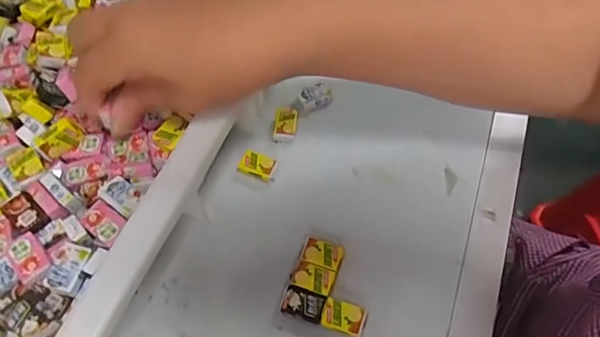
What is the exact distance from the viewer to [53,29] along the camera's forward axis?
326 millimetres

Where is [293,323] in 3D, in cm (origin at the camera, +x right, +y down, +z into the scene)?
(-0.4, 9.6, 28.9)

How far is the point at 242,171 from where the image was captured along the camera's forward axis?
337 millimetres

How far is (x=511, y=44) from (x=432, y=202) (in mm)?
120

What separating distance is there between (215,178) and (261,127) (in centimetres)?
5.5

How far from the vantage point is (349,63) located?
10.04 inches

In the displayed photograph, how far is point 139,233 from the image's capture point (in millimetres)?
256

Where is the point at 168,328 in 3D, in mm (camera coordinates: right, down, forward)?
(-81, 99, 290)

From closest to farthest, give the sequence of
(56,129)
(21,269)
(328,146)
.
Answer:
(21,269) < (56,129) < (328,146)

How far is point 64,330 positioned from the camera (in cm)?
22.4

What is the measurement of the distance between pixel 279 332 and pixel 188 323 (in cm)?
5.7

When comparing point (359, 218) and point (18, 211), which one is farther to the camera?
point (359, 218)

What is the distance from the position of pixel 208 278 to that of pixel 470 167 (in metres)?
0.20

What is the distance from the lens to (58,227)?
0.27 metres

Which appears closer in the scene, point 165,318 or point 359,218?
point 165,318

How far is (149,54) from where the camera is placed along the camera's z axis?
0.23 metres

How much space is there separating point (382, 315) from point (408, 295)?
0.02 meters

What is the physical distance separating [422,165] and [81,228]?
229mm

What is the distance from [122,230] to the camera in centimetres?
25.7

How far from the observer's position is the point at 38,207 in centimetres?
26.6

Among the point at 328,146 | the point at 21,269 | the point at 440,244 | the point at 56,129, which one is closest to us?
the point at 21,269

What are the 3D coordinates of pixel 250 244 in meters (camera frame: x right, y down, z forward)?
(-0.033, 0.051, 0.313)

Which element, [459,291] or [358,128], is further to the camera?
[358,128]
